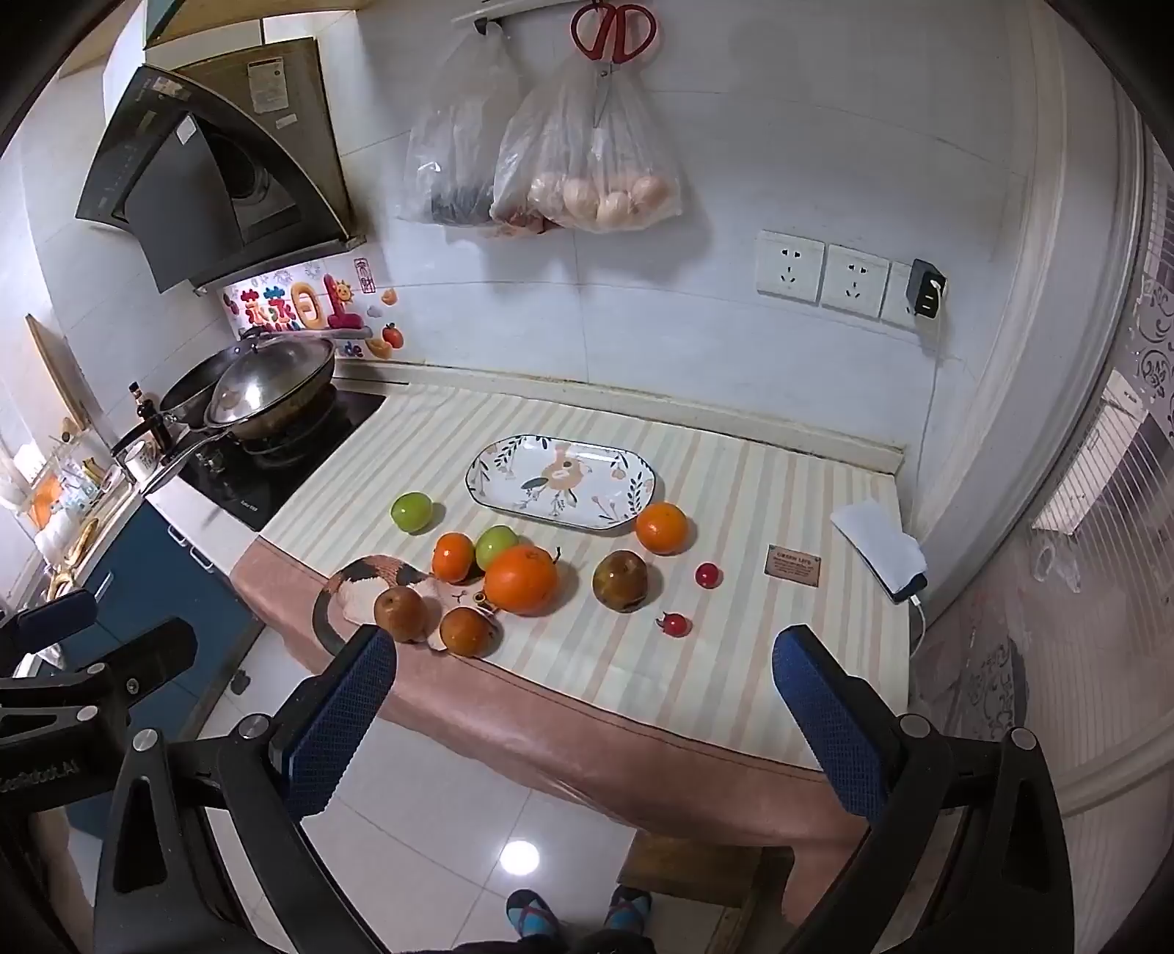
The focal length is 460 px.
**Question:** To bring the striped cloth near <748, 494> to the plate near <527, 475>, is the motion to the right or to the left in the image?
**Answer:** Left

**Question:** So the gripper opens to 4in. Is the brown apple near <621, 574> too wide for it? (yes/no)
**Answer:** No

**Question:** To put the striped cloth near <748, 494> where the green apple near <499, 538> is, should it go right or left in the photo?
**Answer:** Left

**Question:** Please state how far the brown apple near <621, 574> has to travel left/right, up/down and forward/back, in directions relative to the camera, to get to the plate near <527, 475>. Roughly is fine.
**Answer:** Left: 5in / up: 5in / forward: 8in

